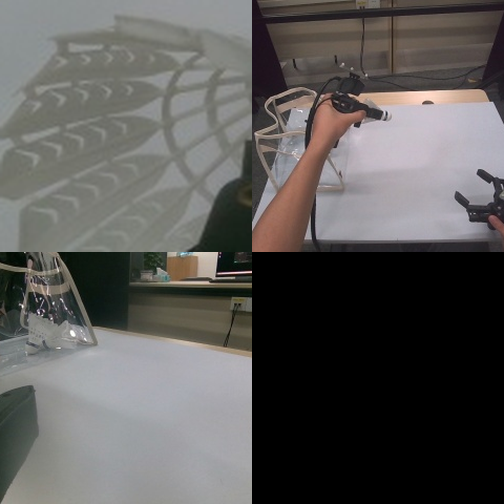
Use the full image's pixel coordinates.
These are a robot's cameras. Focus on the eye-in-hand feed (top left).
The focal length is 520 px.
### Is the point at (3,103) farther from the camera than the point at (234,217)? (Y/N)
Y

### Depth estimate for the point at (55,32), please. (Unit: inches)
14.2 inches

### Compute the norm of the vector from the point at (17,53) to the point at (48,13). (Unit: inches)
1.4 inches

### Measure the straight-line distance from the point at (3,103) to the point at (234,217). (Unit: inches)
11.4 inches

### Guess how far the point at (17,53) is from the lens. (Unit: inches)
14.0 inches

